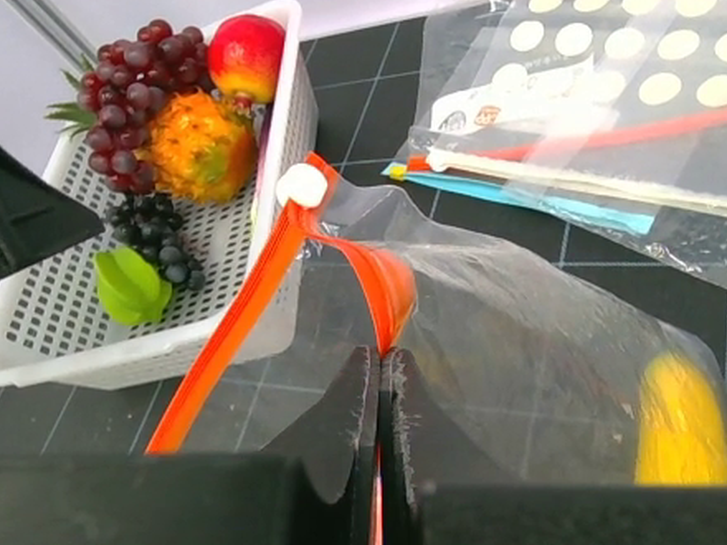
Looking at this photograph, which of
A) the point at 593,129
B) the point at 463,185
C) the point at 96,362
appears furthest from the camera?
the point at 463,185

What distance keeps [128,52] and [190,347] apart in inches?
10.30

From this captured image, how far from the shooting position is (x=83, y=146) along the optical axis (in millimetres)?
628

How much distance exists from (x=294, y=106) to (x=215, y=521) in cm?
52.4

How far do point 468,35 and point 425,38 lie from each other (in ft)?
0.13

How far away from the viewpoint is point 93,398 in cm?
56.9

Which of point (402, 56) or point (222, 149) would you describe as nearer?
point (222, 149)

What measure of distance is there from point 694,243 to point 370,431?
0.36m

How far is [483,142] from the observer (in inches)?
20.02

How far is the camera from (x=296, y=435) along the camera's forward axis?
93 mm

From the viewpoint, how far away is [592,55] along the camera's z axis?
19.92 inches

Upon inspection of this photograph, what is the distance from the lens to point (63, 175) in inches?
23.78

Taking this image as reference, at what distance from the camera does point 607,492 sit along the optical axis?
0.108 feet

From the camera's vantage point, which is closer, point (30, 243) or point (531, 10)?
point (30, 243)

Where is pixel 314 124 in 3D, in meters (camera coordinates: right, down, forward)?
(-0.046, -0.139, 0.619)

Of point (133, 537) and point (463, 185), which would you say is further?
point (463, 185)

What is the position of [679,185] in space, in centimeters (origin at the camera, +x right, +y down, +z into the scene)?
(20.8, -5.7, 41.6)

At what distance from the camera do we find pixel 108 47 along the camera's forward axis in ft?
1.80

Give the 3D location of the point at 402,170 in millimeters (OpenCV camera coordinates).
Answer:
(33, -84, 538)

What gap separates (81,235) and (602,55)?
0.40m

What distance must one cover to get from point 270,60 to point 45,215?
0.27 metres

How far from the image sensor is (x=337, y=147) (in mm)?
604

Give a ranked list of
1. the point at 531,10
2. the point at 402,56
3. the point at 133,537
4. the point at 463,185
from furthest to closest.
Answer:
the point at 402,56, the point at 531,10, the point at 463,185, the point at 133,537
